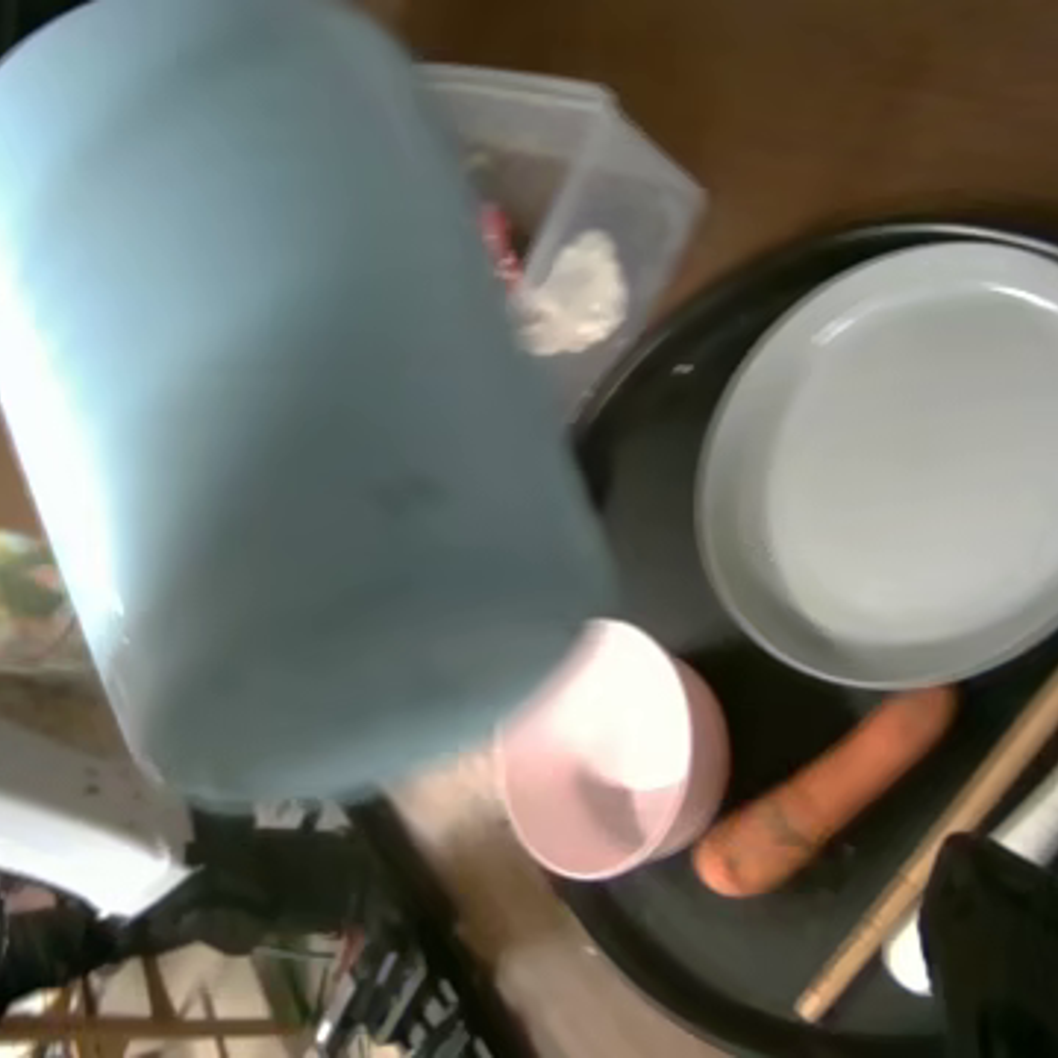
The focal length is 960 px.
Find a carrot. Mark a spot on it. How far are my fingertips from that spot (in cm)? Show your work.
Where the fingertips would meet: at (448, 878), depth ≈ 9.5 cm
Carrot: at (768, 839), depth ≈ 38.3 cm
Forward = object depth − fingertip depth = 38.3 − 9.5 = 28.8 cm
Right of the fingertips ≈ 12.9 cm
Down from the fingertips ≈ 9.1 cm
Straight-line distance = √(forward² + right² + down²) = √(28.8² + 12.9² + 9.1²) = 32.8 cm
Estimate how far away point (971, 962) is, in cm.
8.7
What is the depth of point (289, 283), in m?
0.095
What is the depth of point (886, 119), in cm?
45.8
